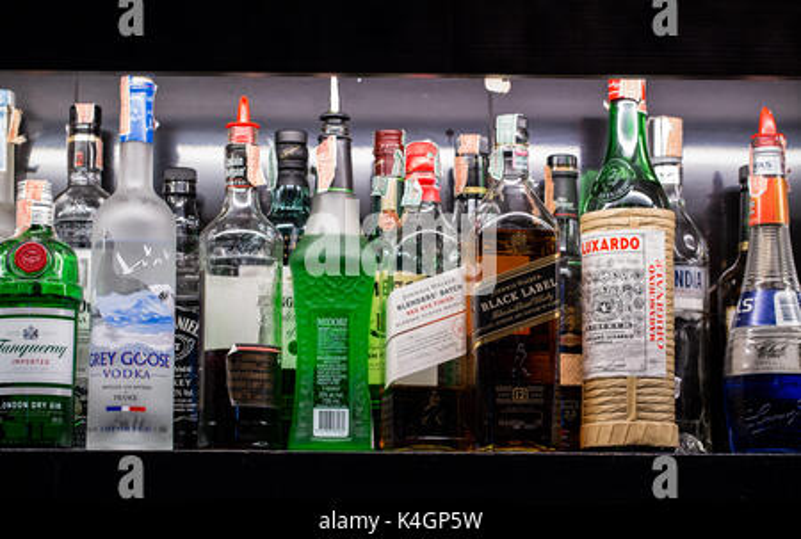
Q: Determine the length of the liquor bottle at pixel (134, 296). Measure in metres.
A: I make the liquor bottle at pixel (134, 296) about 0.33 m.
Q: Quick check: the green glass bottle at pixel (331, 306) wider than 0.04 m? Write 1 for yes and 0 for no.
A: 1
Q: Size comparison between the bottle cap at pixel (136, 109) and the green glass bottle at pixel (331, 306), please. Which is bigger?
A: the green glass bottle
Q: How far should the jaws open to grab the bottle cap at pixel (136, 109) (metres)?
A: 0.03 m or so.
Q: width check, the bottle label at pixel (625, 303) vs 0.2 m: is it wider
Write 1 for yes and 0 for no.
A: 0
